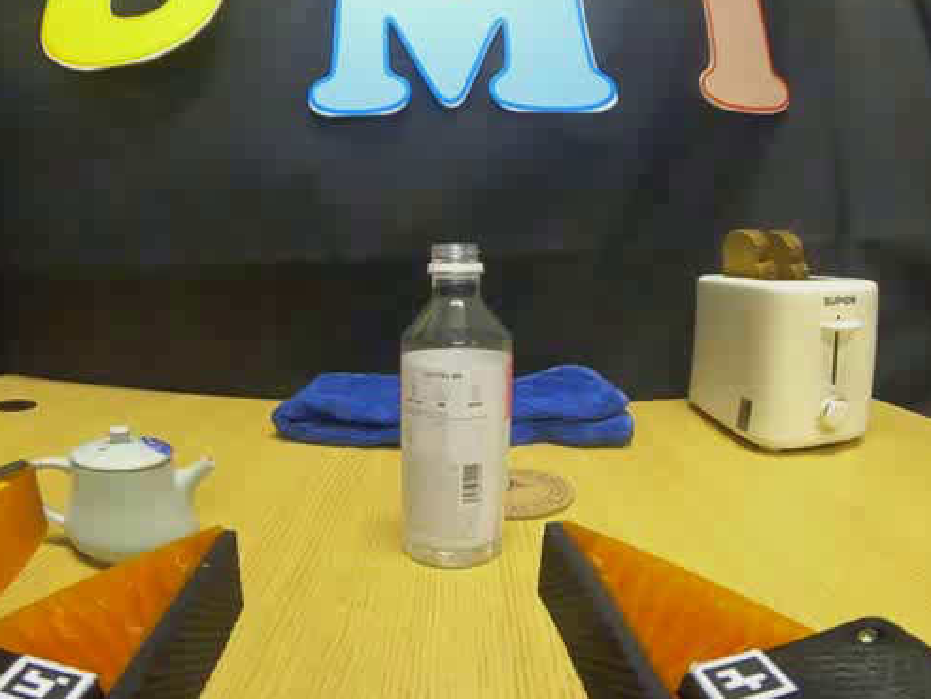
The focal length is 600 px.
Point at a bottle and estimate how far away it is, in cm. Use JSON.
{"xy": [452, 346], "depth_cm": 28.8}
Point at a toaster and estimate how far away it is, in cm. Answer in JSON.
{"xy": [780, 327], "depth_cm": 40.8}
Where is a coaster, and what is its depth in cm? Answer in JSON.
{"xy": [537, 488], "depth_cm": 39.3}
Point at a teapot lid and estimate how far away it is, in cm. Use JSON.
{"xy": [125, 450], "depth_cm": 28.2}
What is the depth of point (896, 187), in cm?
60.1
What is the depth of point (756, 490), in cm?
34.8
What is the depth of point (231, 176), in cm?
64.9
